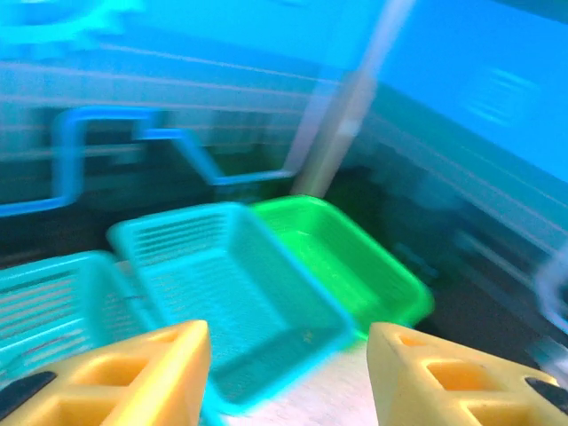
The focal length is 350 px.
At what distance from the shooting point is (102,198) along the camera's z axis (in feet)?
1.718

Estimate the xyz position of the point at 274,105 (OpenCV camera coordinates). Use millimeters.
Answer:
(-17, -201, 647)

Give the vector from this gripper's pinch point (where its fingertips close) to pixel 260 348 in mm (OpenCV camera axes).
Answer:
(-40, 193, 483)

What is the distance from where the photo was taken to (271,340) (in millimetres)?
595

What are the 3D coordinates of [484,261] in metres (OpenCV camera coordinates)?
(0.379, 0.092, 0.649)

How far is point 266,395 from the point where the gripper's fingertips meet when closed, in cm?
36.8

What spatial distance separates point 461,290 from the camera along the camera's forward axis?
686 mm

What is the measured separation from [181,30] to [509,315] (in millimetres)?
726

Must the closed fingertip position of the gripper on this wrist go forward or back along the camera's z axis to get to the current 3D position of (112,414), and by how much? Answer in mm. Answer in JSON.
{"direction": "back", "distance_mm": 39}

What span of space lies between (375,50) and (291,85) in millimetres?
199

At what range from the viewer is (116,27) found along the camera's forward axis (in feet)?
1.304

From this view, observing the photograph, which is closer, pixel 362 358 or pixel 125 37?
pixel 125 37

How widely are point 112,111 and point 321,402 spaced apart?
20.76 inches

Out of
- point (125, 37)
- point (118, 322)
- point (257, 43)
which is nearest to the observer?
point (125, 37)

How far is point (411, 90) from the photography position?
26.86 inches

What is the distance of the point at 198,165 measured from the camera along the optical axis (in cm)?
61.5

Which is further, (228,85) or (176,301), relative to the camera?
(176,301)

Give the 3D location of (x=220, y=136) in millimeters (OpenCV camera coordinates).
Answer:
(-111, -134, 607)

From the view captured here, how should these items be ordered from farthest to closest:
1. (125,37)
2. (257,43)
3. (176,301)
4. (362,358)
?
(362,358), (176,301), (257,43), (125,37)

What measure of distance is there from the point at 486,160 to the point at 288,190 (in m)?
0.433

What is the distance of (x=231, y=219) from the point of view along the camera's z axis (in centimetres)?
70.2

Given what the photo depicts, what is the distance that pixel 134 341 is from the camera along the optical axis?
3.01 inches

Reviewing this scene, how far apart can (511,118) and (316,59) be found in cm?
35.4

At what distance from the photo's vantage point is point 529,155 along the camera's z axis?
57.0 centimetres

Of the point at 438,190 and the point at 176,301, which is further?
the point at 438,190

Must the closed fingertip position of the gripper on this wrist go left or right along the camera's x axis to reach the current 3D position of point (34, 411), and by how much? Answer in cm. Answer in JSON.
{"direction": "left", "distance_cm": 4.0}

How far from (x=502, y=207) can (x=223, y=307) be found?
53.0 cm
